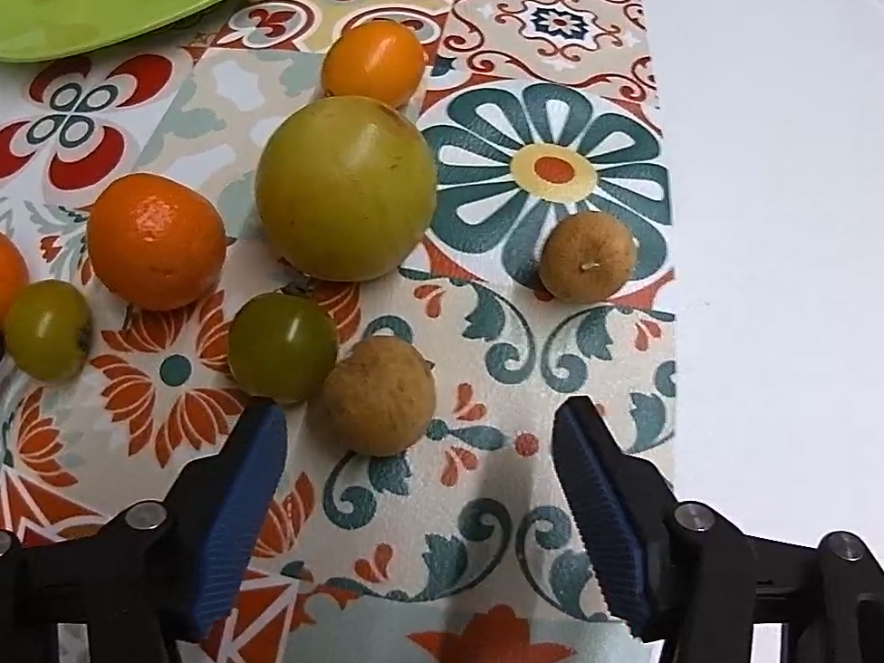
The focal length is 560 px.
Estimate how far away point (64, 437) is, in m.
0.133
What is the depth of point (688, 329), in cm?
15.5
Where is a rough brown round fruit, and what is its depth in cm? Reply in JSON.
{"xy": [380, 397], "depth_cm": 12.0}
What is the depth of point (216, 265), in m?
0.144
